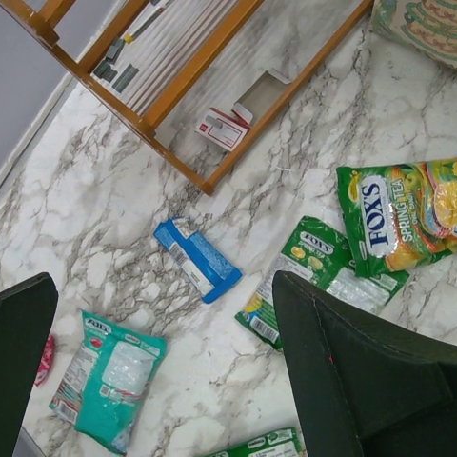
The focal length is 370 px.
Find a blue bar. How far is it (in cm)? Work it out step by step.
Pixel: (197, 259)
Opposite edges: (170, 218), (225, 291)
Span in pixels = √((225 - 170)² + (291 - 218)²) = 91 px
Physical span ≈ 12.6 cm
Depth = focal length × physical span / span in pixels = 370 × 12.6 / 91 = 51.2 cm
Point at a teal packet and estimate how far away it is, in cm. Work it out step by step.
Pixel: (107, 390)
Opposite edges: (87, 434), (126, 328)
Span in pixels = √((126 - 87)² + (434 - 328)²) = 113 px
Physical span ≈ 14.6 cm
Depth = focal length × physical span / span in pixels = 370 × 14.6 / 113 = 47.8 cm
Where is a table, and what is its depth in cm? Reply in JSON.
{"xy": [92, 190], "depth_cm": 60.2}
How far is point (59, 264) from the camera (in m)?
0.597
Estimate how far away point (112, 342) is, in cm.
50.3
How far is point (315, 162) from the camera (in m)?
0.487
